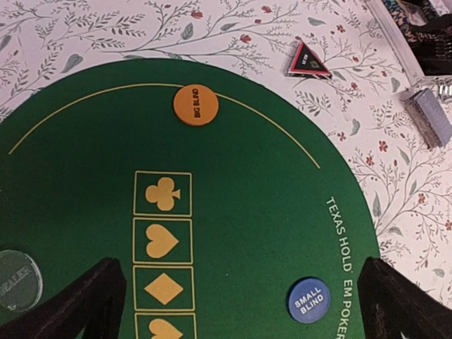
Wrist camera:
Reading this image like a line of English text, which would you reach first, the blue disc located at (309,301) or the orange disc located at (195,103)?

the orange disc

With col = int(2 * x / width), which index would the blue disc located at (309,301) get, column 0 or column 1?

column 1

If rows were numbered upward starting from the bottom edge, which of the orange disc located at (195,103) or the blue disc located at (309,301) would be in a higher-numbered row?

the orange disc

